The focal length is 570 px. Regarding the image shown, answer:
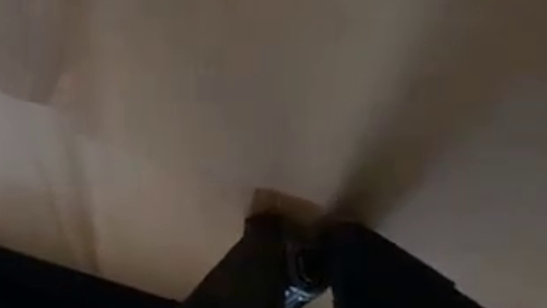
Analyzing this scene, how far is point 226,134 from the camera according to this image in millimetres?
81

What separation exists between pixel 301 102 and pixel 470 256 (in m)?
0.038

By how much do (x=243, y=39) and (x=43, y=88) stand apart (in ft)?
0.118

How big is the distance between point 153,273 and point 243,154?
1.99 inches

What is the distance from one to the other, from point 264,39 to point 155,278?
7.3 centimetres

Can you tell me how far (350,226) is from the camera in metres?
0.094

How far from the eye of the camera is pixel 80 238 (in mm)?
118

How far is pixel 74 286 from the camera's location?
133 millimetres

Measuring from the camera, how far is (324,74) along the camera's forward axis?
68 millimetres

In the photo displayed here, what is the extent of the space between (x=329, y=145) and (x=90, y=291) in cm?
8.2

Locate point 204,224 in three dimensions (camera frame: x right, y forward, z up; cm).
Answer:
(-1.2, 10.1, -1.2)

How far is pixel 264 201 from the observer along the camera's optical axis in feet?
0.300

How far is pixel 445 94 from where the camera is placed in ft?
0.217

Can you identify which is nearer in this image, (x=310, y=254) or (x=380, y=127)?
(x=380, y=127)

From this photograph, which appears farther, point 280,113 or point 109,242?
point 109,242

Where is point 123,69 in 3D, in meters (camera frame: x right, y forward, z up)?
(-0.021, 0.077, 0.012)

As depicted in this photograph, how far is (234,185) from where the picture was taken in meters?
0.090

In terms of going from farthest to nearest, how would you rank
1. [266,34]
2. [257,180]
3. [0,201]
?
[0,201] > [257,180] > [266,34]

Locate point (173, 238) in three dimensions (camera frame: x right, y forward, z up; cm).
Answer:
(-1.9, 10.7, -1.6)

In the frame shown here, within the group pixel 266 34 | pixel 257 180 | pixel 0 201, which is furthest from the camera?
pixel 0 201

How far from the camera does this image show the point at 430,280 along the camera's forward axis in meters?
0.076
